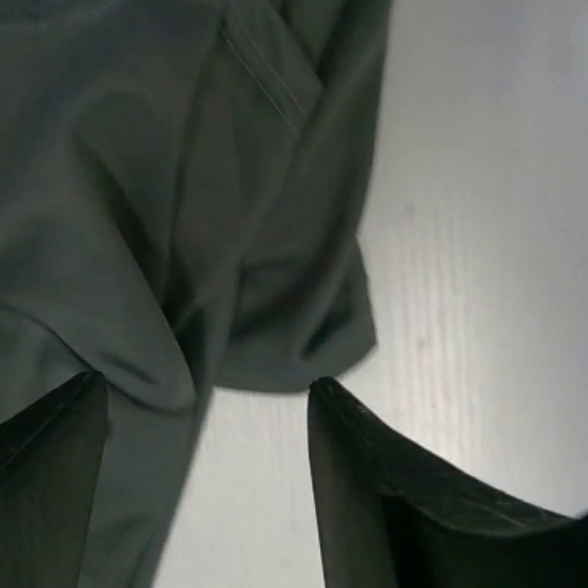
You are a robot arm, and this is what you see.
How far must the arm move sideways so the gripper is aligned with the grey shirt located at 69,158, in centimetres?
3.7 cm to the left
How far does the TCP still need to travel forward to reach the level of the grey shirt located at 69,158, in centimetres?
6.1 cm
